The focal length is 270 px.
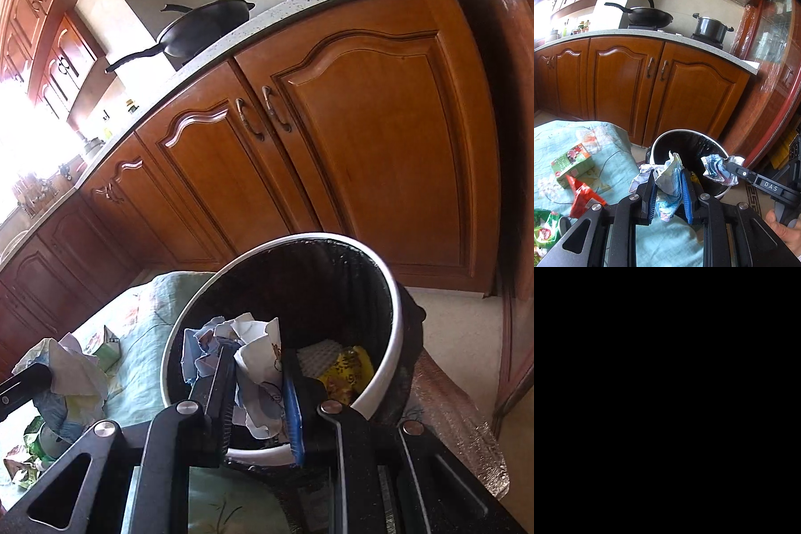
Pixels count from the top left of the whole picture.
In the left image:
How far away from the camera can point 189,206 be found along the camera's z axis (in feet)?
2.90

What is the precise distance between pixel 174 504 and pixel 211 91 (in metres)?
0.66

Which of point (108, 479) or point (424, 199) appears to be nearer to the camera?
point (108, 479)

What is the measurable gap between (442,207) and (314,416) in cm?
55.9

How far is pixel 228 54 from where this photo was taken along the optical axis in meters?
0.42

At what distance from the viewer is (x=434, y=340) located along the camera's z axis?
0.57 m

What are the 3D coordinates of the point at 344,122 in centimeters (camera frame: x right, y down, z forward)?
(14.9, -27.7, 45.8)

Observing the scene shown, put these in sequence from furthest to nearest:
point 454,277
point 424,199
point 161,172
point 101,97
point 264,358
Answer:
point 101,97 > point 161,172 > point 454,277 > point 424,199 > point 264,358

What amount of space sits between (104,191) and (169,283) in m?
1.01

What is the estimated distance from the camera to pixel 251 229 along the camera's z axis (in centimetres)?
82.7

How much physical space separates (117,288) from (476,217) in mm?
1659

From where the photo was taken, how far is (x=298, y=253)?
0.26m

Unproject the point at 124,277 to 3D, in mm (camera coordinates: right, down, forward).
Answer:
(-836, 52, 1466)

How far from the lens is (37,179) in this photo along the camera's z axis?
1259 mm

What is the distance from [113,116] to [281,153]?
1556 millimetres

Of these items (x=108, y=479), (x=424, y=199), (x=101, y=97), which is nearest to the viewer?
(x=108, y=479)

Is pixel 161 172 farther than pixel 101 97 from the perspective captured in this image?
No

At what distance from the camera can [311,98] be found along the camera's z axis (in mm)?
449

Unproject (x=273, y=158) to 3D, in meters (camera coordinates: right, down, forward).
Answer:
(0.016, -0.245, 0.593)

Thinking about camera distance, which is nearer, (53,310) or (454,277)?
(454,277)

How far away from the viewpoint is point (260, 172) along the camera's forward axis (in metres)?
0.64

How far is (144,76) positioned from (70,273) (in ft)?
3.51

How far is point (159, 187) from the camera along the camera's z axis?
0.88 meters
